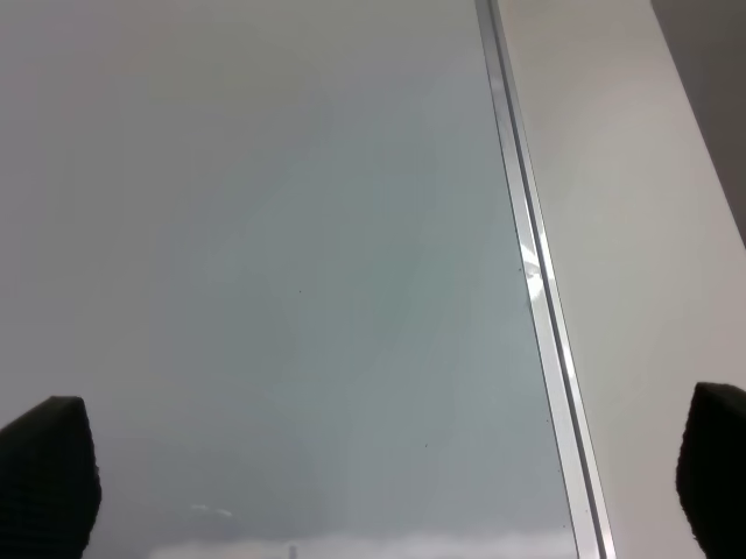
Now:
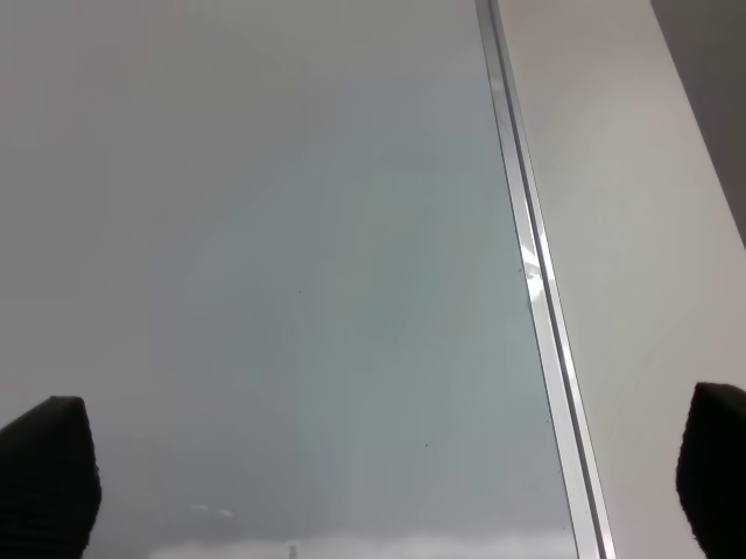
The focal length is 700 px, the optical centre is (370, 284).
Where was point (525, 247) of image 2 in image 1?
[524, 246]
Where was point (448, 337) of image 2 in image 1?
[447, 336]
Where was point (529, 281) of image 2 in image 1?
[529, 280]
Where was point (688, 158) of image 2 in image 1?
[688, 157]
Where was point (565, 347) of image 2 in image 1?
[565, 346]
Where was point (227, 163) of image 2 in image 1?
[226, 163]
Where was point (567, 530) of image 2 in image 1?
[566, 529]
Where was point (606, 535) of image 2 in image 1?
[606, 534]
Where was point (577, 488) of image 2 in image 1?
[577, 488]
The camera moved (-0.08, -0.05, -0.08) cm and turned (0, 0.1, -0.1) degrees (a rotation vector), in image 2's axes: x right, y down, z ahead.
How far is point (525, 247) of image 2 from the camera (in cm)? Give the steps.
In image 1: (524, 246)
Lens distortion: small
Corrected for the turn = (524, 246) rotated by (0, -0.1, 0.1) degrees = (523, 246)
Disparity in x = 523 - 525 = -2 px, too small to triangulate
Depth: about 42.8 cm
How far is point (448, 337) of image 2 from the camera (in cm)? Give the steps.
In image 1: (447, 336)
Lens distortion: small
Corrected for the turn = (447, 336) rotated by (0, -0.1, 0.1) degrees = (446, 336)
Disparity in x = 446 - 448 = -2 px, too small to triangulate
Depth: about 38.9 cm
